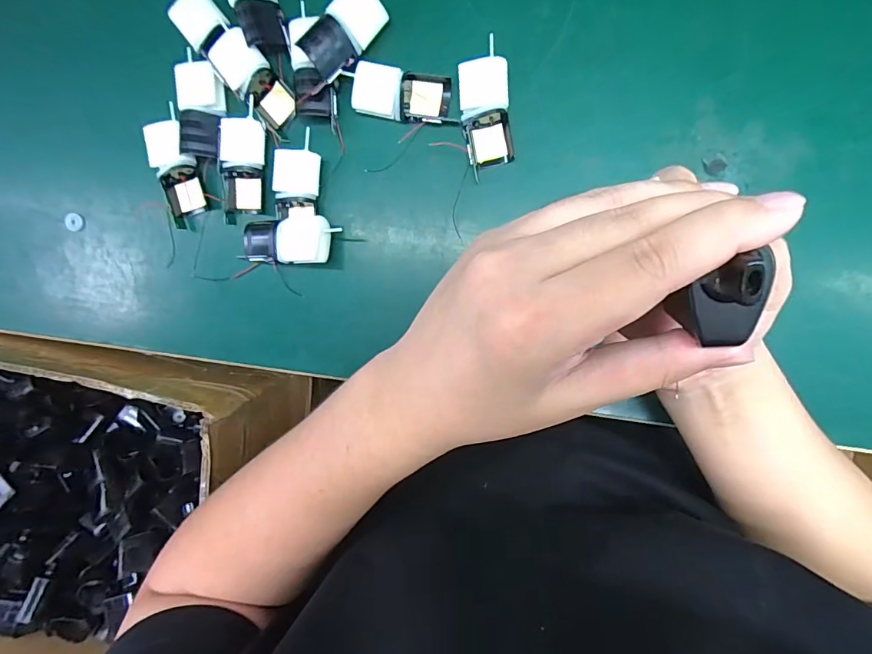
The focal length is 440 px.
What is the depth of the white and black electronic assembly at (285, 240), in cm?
37.6
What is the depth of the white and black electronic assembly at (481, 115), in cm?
35.1
